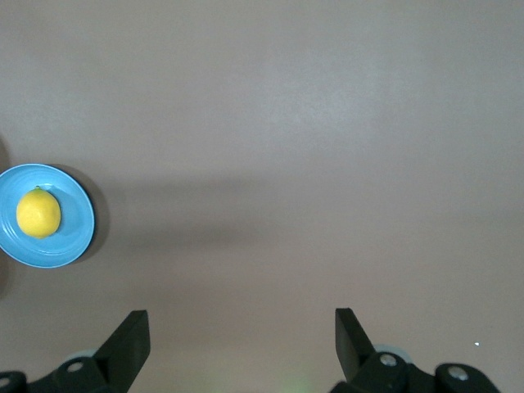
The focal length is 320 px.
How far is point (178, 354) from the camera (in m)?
0.65
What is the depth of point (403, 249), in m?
0.61
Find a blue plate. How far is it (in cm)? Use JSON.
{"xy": [57, 250], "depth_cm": 59.9}
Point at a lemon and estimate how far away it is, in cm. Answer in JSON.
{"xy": [38, 216], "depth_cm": 53.9}
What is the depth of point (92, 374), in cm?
9.9
